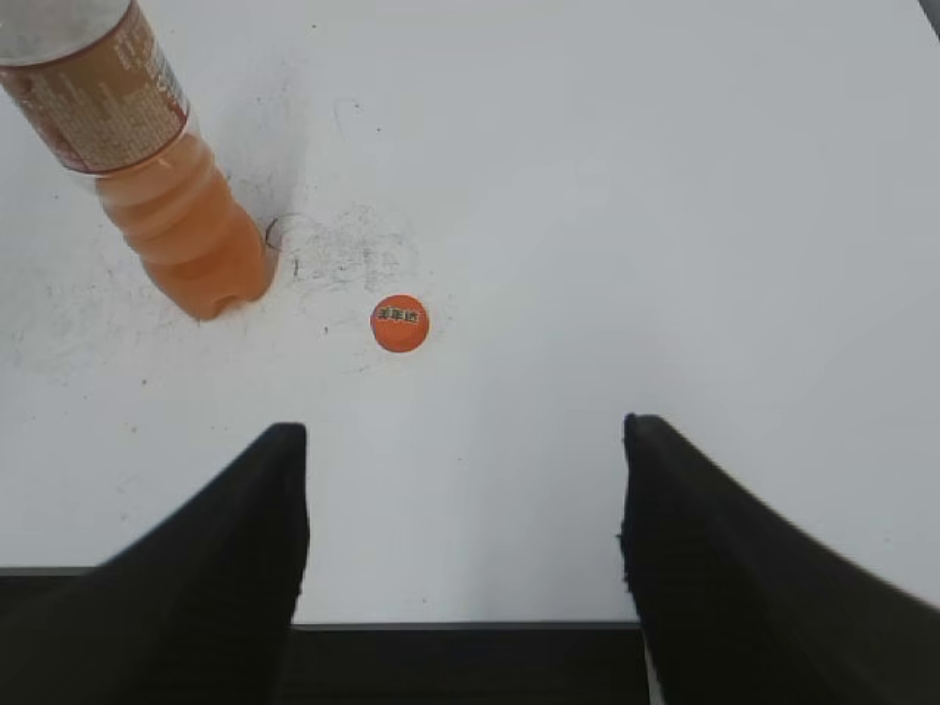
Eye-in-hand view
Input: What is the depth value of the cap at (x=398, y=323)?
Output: 0.365 m
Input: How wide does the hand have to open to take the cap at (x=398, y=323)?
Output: 0.030 m
